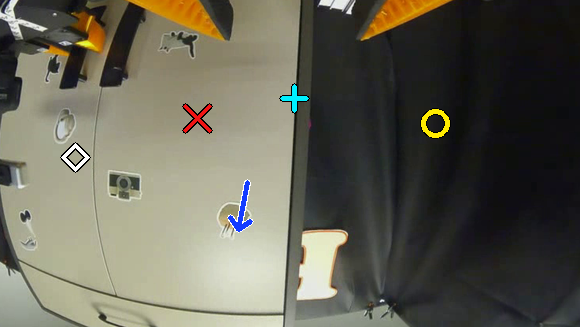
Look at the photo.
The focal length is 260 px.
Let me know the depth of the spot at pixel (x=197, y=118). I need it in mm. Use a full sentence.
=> From the viewpoint of this photo, the spot at pixel (x=197, y=118) is 271 millimeters away.
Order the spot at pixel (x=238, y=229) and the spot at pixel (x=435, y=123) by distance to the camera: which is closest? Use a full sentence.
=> Between the spot at pixel (x=435, y=123) and the spot at pixel (x=238, y=229), the nearer to the camera turns out to be the spot at pixel (x=238, y=229).
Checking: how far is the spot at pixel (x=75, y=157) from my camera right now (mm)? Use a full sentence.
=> Measured from the camera, the spot at pixel (x=75, y=157) is 243 millimeters away.
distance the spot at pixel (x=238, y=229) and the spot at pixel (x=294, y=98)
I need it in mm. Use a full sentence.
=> distance from the spot at pixel (x=238, y=229) to the spot at pixel (x=294, y=98) is roughly 191 millimeters
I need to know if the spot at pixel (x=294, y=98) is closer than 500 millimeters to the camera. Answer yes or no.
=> Yes.
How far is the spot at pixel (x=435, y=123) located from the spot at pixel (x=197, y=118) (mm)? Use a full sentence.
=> The distance of the spot at pixel (x=435, y=123) from the spot at pixel (x=197, y=118) is about 618 millimeters.
